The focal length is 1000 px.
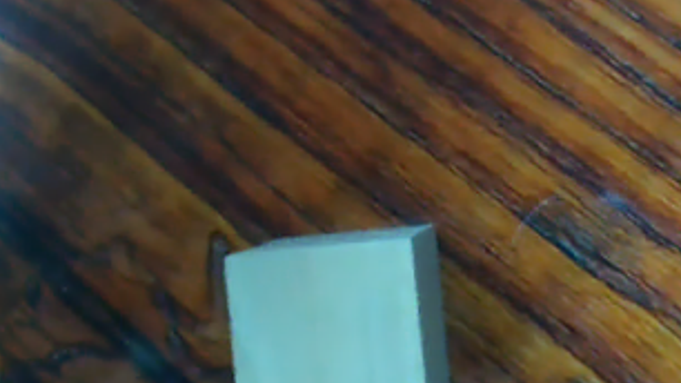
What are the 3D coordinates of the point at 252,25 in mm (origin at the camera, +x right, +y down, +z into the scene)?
(-31, -59, 365)

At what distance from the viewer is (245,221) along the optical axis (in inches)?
14.46

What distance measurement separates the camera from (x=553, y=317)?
34.3 cm

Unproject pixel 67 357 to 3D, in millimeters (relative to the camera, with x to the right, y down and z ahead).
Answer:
(-97, 60, 384)

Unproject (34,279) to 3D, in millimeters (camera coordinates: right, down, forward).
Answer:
(-110, 32, 386)

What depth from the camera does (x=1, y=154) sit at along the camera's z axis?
15.27 inches

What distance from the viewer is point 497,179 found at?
1.135 feet

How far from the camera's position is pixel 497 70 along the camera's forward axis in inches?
13.59

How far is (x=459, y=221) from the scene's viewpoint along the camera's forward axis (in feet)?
1.147

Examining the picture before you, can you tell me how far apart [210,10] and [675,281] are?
7.48 inches

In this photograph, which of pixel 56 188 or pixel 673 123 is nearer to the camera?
pixel 673 123

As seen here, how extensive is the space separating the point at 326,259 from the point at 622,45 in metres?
0.127

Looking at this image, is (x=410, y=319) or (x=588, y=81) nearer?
(x=410, y=319)

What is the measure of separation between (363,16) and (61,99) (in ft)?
0.377

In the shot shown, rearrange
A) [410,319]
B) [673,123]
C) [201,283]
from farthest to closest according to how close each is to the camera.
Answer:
[201,283]
[673,123]
[410,319]

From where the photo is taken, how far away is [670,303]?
1.092 ft

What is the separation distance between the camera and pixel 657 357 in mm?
334

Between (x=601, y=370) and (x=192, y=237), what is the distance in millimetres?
153

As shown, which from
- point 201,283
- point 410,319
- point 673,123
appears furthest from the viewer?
point 201,283

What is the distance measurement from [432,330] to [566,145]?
7.9cm

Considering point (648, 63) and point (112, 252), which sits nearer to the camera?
point (648, 63)

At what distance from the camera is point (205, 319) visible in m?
0.371

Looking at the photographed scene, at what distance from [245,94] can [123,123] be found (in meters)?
0.046
